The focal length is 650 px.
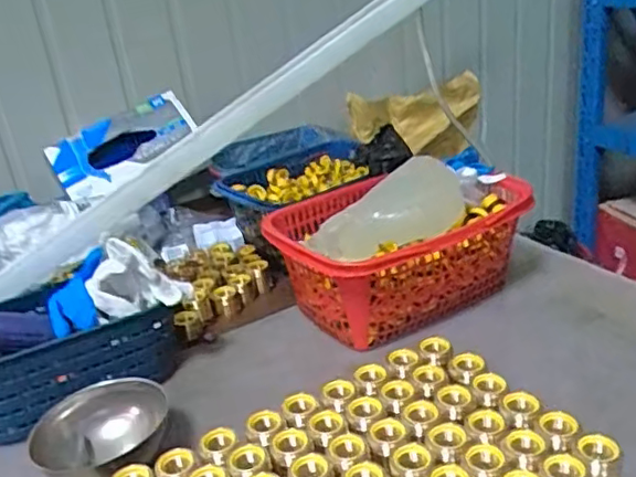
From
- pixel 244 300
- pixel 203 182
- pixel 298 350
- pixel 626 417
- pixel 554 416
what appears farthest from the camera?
pixel 203 182

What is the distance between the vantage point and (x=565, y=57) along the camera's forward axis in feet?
4.833

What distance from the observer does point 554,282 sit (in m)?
0.763

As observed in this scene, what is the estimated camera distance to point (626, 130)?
4.786 ft

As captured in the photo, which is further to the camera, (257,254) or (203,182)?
(203,182)

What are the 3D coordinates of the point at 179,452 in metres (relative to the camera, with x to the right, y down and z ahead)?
(-0.102, 0.158, 0.480)

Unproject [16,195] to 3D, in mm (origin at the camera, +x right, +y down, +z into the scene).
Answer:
(-430, -61, 927)

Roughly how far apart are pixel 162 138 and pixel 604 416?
0.718 metres

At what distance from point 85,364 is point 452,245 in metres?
0.371

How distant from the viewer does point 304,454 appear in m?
0.468

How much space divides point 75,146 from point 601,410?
2.514 ft

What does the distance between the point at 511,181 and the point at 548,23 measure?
790 mm

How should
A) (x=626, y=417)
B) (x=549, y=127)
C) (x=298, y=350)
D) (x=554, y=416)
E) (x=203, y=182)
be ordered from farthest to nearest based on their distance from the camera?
(x=549, y=127) > (x=203, y=182) > (x=298, y=350) > (x=626, y=417) > (x=554, y=416)

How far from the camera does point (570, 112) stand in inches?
61.57

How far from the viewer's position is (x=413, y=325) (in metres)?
0.687

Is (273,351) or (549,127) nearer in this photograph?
(273,351)

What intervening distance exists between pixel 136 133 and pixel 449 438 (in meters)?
0.722

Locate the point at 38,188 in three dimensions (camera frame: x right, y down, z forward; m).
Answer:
(-0.422, -0.076, 0.981)

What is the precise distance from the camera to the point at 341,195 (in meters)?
0.795

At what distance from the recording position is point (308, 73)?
695 mm

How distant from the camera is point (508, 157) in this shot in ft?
5.262

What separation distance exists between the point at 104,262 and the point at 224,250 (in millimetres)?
237

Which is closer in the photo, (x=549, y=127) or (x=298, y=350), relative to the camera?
(x=298, y=350)
